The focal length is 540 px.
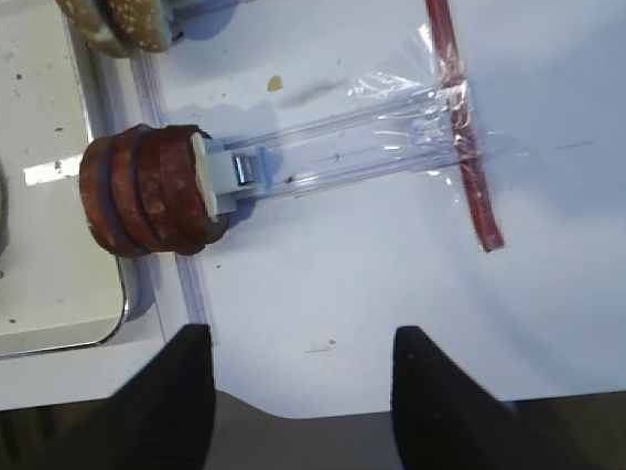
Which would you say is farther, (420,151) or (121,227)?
(420,151)

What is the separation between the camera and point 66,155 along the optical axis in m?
0.323

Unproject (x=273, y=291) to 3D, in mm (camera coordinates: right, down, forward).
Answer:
(-22, 32, 301)

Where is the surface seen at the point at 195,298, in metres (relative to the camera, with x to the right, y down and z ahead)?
(-0.068, 0.037, 0.314)

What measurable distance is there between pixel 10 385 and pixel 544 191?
1.132 feet

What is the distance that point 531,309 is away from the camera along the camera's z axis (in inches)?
10.52

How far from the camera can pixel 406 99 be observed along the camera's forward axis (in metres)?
0.272

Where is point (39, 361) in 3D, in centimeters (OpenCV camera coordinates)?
(-17.6, 8.1, 34.7)

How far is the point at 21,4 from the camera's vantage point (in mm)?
321

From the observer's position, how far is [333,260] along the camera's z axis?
11.43 inches

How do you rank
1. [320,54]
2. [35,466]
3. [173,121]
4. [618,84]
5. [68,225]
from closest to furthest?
[35,466] < [618,84] < [320,54] < [173,121] < [68,225]

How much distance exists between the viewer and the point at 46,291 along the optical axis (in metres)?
0.338

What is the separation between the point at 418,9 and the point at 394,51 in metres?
0.023

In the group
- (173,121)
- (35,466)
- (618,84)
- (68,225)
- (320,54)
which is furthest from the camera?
(68,225)

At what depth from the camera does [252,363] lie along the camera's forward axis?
309 millimetres

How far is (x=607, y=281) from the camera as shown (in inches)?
10.13

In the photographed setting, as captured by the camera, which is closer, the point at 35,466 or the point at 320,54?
the point at 35,466

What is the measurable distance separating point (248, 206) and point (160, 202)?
6.2 centimetres

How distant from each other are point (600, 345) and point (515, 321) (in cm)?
3.9

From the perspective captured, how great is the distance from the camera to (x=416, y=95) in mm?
271

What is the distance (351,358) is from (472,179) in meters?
0.114

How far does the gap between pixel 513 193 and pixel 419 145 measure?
0.167 ft
